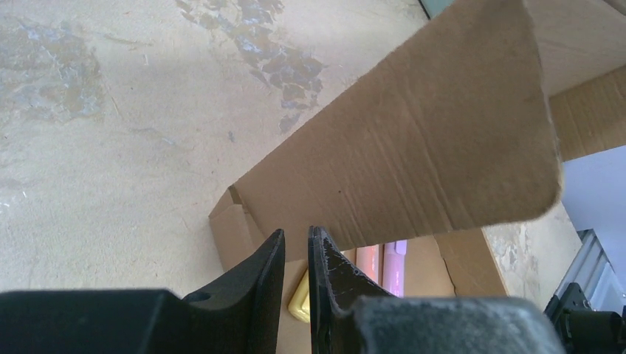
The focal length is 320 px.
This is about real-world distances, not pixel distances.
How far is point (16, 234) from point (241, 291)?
0.632ft

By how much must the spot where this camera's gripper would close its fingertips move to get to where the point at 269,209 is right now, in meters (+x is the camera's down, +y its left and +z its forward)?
(-0.007, 0.021, 0.039)

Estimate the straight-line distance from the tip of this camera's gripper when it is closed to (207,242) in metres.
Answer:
0.125

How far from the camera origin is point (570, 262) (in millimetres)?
579

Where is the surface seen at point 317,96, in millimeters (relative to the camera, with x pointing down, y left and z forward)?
(-93, 0, 356)

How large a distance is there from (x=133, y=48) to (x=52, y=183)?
126mm

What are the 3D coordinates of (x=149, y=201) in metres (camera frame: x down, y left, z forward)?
(0.016, 0.123, 0.230)

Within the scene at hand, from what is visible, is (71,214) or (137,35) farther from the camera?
(137,35)

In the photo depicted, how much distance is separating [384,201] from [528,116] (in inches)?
2.28

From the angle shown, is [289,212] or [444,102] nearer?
[444,102]

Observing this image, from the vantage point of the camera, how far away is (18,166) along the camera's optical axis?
0.641 ft

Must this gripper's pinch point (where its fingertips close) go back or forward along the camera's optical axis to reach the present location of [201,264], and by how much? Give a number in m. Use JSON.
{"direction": "forward", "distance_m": 0.088}

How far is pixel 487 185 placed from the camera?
94 mm

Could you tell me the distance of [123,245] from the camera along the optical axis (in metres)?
0.213

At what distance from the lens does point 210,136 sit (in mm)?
272

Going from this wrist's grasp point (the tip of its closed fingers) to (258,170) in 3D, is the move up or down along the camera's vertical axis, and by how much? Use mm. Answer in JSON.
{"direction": "up", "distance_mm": 30}

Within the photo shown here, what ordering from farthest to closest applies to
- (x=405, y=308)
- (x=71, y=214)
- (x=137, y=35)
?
(x=137, y=35), (x=71, y=214), (x=405, y=308)

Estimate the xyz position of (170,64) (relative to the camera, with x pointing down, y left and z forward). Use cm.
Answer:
(-10.0, 12.7, 27.2)

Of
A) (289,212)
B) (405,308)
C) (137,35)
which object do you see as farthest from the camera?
(137,35)

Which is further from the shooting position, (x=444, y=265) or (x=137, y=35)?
(x=444, y=265)

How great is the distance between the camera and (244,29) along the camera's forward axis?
32.8 cm

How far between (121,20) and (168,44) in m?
0.038

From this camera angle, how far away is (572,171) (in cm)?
66.5

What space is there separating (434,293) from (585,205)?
537mm

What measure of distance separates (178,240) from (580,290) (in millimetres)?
655

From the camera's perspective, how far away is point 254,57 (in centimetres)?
32.5

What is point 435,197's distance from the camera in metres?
0.107
